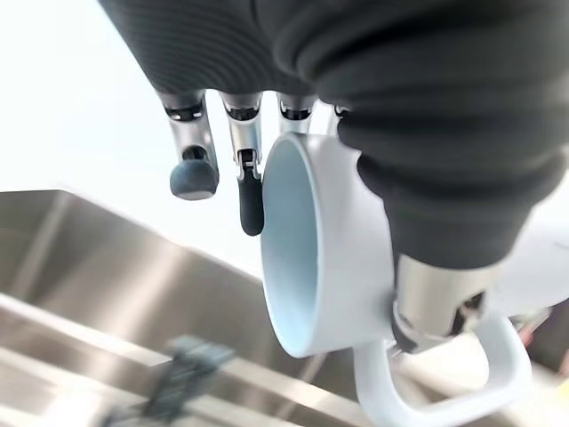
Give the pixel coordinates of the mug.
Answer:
(329, 267)

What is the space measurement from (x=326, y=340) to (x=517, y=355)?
0.085 meters

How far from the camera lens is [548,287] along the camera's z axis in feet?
0.355

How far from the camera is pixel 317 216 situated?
83 mm

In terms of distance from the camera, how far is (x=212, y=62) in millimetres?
86

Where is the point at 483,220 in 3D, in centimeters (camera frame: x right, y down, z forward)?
(3.4, -0.2, 4.8)

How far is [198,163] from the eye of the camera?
0.126m

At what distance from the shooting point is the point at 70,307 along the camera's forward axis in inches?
10.75

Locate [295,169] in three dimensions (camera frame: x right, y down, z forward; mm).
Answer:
(3, -30, 137)

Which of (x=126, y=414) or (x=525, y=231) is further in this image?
(x=126, y=414)

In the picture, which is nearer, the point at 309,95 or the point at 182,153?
the point at 309,95

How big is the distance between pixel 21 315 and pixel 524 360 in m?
0.368

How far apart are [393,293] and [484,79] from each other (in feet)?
0.219

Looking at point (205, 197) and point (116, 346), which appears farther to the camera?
point (116, 346)

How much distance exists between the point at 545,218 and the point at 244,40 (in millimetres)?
115

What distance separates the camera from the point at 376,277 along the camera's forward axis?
0.286 ft

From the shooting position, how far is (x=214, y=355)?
0.608 ft

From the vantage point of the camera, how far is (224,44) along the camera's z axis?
0.077m
